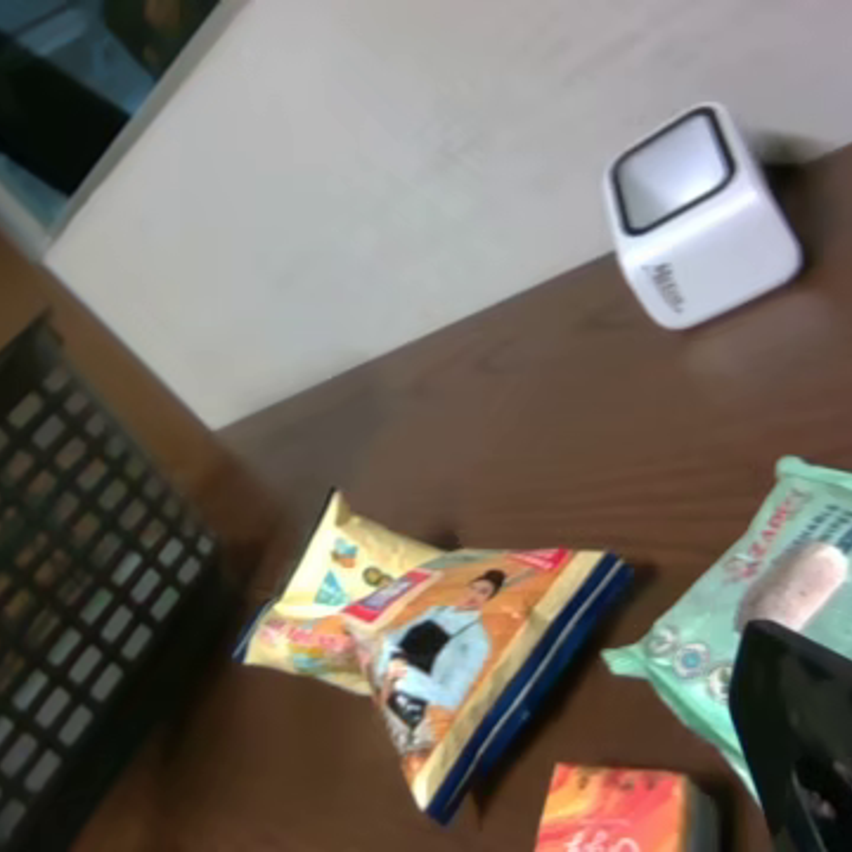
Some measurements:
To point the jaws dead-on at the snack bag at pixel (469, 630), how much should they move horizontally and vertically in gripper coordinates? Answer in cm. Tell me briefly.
Move 6.2cm right and 15.0cm down.
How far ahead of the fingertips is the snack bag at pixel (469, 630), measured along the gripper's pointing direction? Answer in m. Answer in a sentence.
The gripper's remaining advance to be level with the snack bag at pixel (469, 630) is 0.195m.
